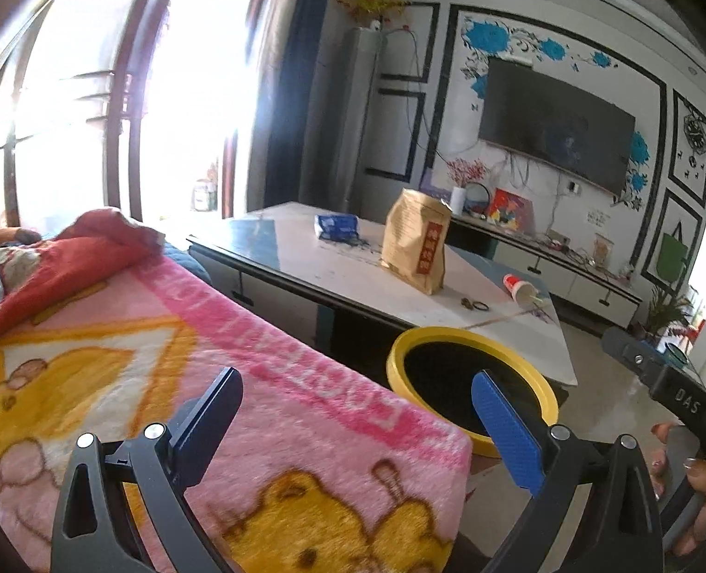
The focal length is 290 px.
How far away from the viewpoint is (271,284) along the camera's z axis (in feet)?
2.600

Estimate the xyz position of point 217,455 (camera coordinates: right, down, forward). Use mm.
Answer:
(-108, 132, 176)

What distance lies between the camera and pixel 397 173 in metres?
2.275

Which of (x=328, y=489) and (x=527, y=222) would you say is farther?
(x=527, y=222)

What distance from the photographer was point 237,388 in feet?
0.322

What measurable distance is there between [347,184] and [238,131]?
95.3 cm

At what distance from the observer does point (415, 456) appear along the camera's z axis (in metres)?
0.206

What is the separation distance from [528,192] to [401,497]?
7.476 ft

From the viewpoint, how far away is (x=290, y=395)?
0.250 meters

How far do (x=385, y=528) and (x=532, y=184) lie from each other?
231.9 centimetres

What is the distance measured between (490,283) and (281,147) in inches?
62.24

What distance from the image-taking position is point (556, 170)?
5.297 ft

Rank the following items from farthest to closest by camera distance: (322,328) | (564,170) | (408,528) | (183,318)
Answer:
(564,170) → (322,328) → (183,318) → (408,528)

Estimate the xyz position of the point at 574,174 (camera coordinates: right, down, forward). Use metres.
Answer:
(1.638, -0.848, 1.512)

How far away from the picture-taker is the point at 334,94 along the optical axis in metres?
1.844

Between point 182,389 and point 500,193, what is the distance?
89.72 inches

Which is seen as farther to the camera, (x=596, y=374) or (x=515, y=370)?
(x=596, y=374)

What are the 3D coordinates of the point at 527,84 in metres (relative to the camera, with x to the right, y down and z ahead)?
(1.286, -1.528, 1.409)

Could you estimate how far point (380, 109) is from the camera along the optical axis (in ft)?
6.863

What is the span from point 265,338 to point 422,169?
2.233 meters

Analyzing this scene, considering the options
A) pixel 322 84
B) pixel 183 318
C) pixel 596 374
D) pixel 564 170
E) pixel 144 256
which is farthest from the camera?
pixel 322 84

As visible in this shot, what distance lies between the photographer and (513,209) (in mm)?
1894

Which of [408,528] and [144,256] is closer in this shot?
[408,528]
